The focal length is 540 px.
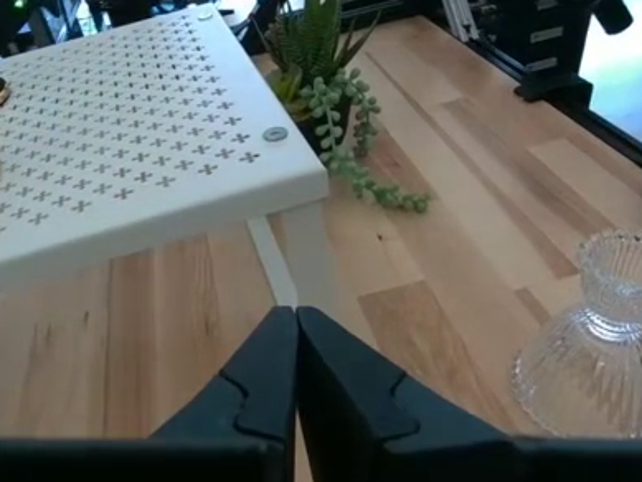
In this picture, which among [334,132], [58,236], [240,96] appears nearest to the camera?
[58,236]

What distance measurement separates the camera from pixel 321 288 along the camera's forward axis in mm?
231

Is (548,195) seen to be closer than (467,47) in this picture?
Yes

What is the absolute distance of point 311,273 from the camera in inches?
8.85

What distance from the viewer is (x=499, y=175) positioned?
0.444 m

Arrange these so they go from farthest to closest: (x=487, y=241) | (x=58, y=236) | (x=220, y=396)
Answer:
(x=487, y=241)
(x=58, y=236)
(x=220, y=396)

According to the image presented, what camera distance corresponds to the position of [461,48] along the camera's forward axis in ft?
2.076

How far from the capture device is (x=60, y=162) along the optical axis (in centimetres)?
22.0

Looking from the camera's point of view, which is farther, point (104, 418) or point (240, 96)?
point (104, 418)

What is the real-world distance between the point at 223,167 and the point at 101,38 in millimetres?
212

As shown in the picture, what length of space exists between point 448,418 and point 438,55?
62.1 cm

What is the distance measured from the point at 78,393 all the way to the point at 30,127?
0.167m

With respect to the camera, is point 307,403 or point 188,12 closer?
point 307,403

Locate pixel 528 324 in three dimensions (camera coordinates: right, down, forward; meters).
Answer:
(0.120, 0.049, 0.332)

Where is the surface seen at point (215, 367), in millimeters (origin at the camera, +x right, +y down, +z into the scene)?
(-66, 78, 326)

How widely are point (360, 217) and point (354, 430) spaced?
1.178 feet

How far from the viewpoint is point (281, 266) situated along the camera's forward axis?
0.388 metres

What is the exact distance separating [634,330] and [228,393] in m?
0.236

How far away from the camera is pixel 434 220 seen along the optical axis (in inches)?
16.14

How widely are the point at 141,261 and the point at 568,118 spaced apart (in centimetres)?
38.5

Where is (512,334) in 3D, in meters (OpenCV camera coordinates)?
(0.109, 0.054, 0.327)

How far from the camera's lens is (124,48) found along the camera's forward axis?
32.3 centimetres

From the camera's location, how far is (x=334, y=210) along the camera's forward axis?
431 millimetres
